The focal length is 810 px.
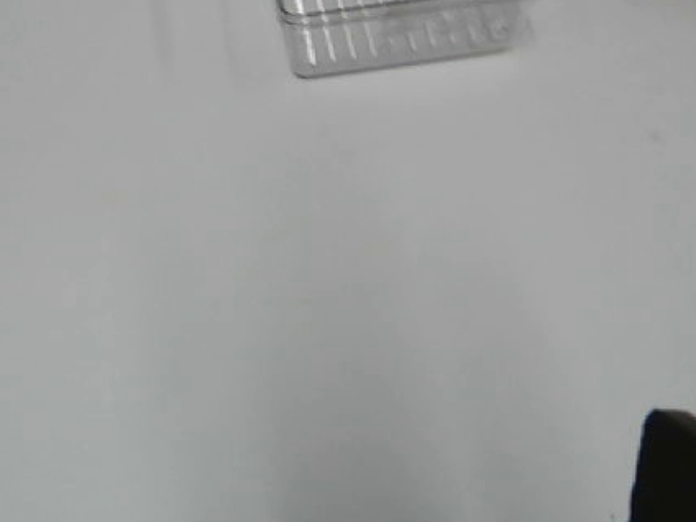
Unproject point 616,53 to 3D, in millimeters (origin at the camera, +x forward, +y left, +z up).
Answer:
(442, -142, 111)

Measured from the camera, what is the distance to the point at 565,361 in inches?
14.19

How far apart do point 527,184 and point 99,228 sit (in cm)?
20.8

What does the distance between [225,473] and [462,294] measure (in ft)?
0.432

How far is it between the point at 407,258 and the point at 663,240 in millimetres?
121

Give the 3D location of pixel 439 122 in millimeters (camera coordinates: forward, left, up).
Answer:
(417, -46, 71)

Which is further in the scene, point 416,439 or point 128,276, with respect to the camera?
point 128,276

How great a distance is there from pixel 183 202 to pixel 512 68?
0.188 meters

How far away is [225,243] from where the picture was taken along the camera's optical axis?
0.379 meters

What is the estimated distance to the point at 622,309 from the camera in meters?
0.374

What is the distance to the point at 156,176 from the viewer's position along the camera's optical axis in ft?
1.294

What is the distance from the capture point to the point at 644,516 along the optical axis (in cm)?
12.1

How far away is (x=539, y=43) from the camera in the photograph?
1.453ft

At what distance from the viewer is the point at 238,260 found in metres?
0.376

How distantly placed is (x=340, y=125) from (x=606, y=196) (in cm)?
13.5

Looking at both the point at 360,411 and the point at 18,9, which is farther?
the point at 18,9

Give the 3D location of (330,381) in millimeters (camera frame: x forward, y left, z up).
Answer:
(351, 8, -52)

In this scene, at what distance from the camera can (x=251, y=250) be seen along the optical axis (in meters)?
0.378

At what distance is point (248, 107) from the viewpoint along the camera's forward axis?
0.416 m

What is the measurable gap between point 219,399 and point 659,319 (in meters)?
0.199

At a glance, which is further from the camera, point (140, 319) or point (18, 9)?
point (18, 9)

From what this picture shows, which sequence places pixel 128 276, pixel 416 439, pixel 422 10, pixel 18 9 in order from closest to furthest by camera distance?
pixel 416 439 < pixel 128 276 < pixel 422 10 < pixel 18 9

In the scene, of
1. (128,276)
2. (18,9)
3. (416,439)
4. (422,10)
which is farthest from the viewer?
(18,9)
